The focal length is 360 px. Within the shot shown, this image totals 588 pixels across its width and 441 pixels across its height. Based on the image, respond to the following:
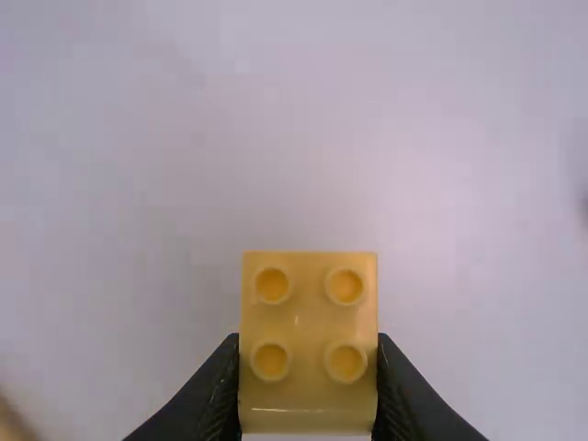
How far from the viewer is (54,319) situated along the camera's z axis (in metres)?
0.201

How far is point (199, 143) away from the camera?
192mm

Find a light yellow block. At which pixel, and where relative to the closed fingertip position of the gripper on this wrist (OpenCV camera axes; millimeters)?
(310, 318), offset (1, -13, -12)

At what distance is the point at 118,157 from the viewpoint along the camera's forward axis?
196 mm

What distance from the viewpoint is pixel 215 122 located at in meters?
0.191

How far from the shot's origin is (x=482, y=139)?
0.179m

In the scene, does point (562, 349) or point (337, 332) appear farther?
point (562, 349)

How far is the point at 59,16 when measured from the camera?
0.649 feet

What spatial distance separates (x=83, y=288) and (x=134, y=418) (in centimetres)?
7.8

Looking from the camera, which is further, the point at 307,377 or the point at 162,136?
the point at 162,136

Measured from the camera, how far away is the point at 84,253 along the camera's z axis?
0.652 feet

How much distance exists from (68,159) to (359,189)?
16.2 cm

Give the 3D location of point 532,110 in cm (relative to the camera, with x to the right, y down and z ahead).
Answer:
(11.5, -5.6, 17.7)

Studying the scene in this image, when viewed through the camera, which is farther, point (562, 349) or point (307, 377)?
point (562, 349)

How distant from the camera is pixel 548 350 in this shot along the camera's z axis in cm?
17.8

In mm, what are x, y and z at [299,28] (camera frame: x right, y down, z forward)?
(-2, -103, 186)

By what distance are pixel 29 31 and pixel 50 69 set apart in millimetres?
24

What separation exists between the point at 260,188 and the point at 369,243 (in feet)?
0.209
